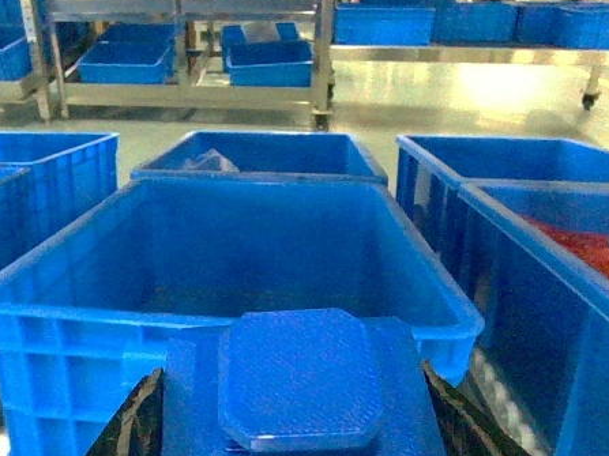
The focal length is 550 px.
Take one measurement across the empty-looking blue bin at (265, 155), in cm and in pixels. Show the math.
True size ≈ 34.5 cm
Edges: (163, 153), (374, 159)
Size in the image = √((374 − 163)² + (159 − 153)²) = 211 px
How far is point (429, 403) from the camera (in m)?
0.079
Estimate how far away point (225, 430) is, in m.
0.068
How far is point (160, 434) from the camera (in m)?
0.075
